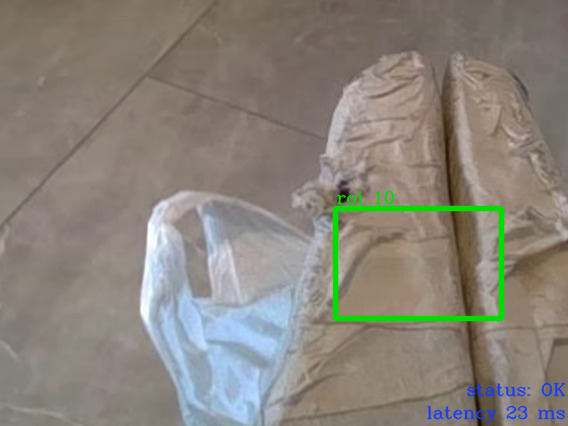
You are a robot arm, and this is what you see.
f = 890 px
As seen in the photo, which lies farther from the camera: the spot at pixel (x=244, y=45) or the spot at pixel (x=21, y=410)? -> The spot at pixel (x=244, y=45)
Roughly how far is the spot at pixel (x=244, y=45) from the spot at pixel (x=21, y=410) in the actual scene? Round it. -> 55 centimetres
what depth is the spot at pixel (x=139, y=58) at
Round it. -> 118 centimetres
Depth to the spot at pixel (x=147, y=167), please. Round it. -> 106 centimetres
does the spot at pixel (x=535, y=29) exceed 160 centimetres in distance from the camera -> No
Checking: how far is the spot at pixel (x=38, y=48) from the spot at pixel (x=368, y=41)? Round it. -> 44 centimetres
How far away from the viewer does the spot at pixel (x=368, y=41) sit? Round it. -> 118 centimetres
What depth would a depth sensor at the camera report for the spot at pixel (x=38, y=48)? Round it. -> 121 centimetres
